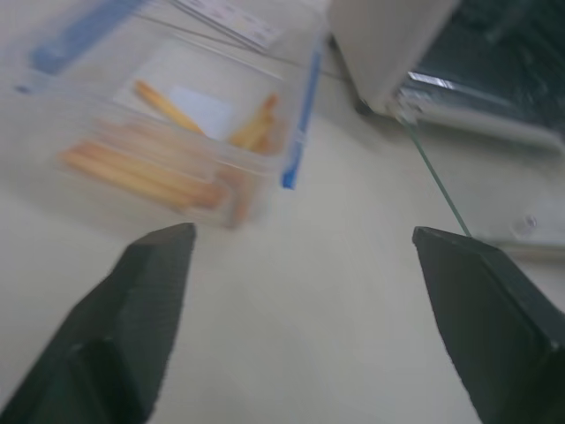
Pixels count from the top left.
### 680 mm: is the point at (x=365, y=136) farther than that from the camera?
No

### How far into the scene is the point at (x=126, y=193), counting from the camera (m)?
0.184 m.

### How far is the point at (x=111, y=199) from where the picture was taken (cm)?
Depth: 17.8 cm.

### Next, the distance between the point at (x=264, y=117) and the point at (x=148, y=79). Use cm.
Estimated: 8.8 cm.

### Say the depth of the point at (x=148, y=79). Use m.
Depth: 0.251 m.

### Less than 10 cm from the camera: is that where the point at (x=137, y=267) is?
Yes

